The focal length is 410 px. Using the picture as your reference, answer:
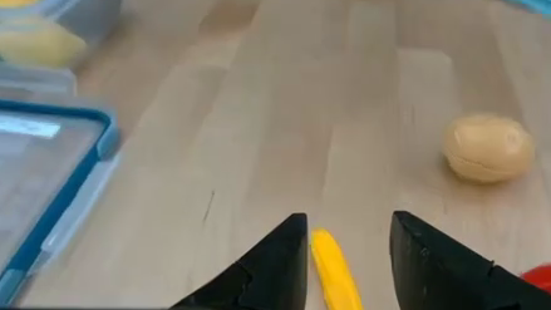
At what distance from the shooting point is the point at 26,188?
10.11 inches

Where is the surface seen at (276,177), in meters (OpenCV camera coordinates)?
(0.001, 0.015, 0.262)

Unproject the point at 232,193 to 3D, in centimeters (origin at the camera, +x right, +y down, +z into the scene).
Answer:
(-2.6, 2.4, 25.4)

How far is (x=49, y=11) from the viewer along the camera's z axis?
0.951 ft

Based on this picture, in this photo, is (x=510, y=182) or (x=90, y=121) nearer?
(x=510, y=182)

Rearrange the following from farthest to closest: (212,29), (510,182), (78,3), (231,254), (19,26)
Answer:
(212,29) → (78,3) → (19,26) → (510,182) → (231,254)

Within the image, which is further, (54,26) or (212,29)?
(212,29)

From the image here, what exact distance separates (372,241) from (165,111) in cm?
18.0

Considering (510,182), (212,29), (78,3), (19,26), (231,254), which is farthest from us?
(212,29)

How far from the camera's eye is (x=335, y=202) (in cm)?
24.6

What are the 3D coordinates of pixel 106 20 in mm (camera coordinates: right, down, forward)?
(-152, -121, 379)

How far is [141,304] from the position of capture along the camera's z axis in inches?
8.10

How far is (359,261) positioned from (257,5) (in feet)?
1.008

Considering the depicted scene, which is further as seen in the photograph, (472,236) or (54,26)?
(54,26)

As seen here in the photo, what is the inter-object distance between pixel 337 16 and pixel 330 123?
163 millimetres

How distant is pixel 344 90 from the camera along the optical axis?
0.323 m

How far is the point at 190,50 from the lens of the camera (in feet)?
1.210

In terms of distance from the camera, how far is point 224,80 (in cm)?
33.6

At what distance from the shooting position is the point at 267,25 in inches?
15.69

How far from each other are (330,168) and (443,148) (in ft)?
0.240

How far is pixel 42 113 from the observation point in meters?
0.306

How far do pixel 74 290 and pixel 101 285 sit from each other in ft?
0.042

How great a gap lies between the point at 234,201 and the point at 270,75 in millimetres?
132
